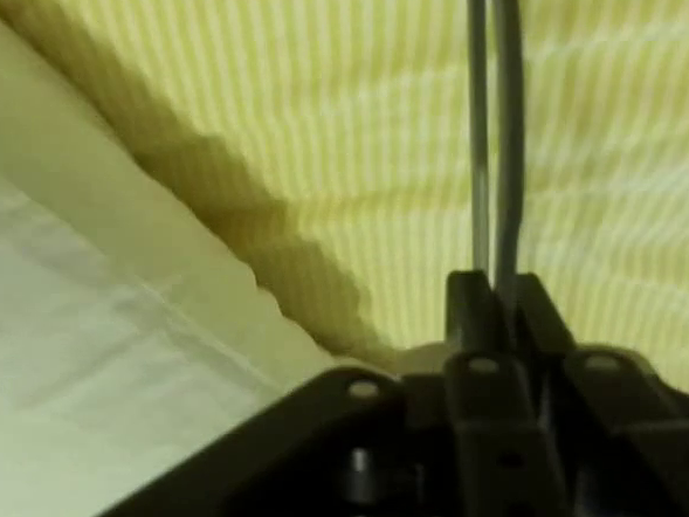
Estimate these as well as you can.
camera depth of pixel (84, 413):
32 centimeters
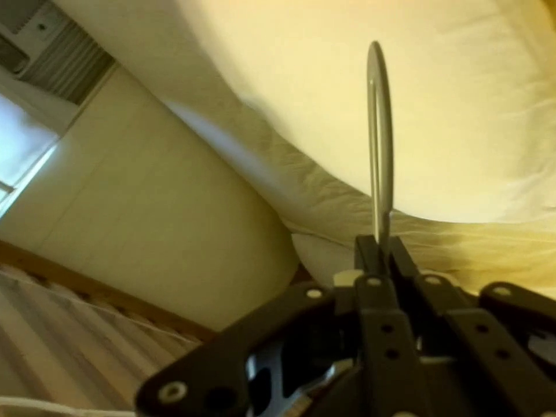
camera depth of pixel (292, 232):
222 centimeters
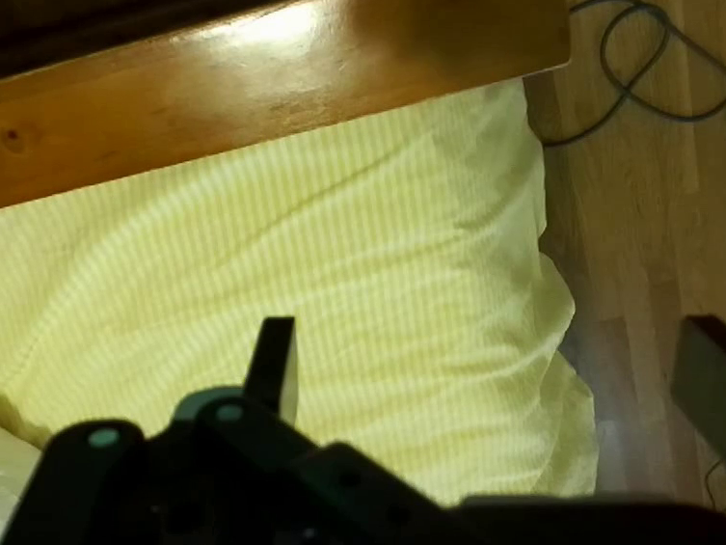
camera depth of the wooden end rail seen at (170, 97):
37 centimeters
